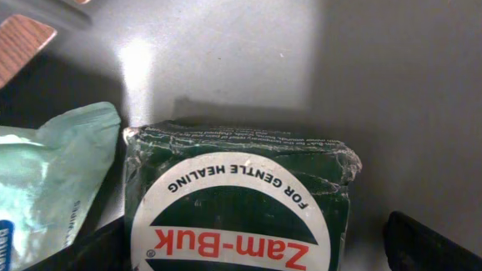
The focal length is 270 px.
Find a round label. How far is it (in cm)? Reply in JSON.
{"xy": [228, 218], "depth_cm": 6.9}
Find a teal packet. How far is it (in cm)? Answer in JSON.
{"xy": [54, 159], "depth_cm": 7.2}
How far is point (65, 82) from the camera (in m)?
0.086
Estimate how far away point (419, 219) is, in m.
0.097
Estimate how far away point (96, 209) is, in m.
0.096
